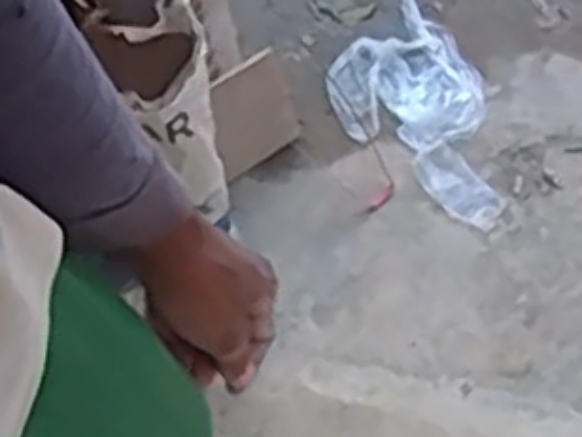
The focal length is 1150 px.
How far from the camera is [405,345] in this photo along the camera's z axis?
59.97 inches

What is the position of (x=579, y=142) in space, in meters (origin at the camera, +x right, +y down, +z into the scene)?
(0.421, -0.111, 1.658)

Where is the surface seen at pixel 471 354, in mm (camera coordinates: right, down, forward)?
(241, 182, 1517)

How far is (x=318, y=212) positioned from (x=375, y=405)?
304mm

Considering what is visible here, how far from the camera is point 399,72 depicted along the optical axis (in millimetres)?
1755

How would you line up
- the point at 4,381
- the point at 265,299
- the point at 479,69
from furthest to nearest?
the point at 479,69, the point at 265,299, the point at 4,381

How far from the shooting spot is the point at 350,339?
152.7 centimetres

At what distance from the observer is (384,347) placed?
151.9 cm

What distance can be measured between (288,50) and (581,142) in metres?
0.46

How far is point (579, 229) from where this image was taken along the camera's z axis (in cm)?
161.0

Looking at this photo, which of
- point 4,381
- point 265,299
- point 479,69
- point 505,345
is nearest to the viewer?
point 4,381

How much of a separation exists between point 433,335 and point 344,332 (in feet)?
0.39

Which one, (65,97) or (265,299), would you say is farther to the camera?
(265,299)

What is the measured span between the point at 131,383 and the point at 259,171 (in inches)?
42.00

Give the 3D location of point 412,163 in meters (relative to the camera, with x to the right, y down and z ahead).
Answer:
(0.176, -0.079, 1.657)

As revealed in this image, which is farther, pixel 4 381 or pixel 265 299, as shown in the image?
pixel 265 299

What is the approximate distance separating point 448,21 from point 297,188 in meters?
0.41

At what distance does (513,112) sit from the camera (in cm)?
172.4

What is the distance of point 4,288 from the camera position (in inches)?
19.71

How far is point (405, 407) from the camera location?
1474 millimetres

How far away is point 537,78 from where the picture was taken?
1756 millimetres

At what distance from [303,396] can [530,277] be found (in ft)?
1.18

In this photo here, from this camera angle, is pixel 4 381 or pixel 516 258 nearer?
pixel 4 381
